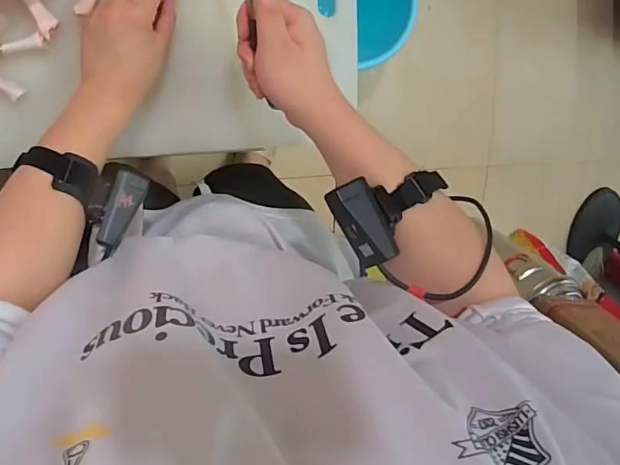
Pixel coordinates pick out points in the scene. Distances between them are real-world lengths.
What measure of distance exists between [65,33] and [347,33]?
1.078ft

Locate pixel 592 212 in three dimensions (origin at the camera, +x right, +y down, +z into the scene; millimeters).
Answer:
(1476, -75, 2191)

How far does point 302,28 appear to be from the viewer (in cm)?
38.8

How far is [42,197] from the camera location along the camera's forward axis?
334mm

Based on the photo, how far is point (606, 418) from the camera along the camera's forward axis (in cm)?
22.2

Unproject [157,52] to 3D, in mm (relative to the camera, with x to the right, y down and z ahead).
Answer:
(-143, -174, 426)

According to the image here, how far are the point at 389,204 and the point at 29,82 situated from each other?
395 mm

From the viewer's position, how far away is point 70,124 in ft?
1.226

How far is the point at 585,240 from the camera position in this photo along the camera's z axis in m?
2.220

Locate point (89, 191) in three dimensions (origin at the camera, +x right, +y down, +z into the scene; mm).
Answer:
(-186, -34, 379)

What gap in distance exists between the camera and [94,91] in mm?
390

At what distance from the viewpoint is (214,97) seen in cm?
50.7

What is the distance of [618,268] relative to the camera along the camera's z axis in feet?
7.449

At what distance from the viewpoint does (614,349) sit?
104.1cm
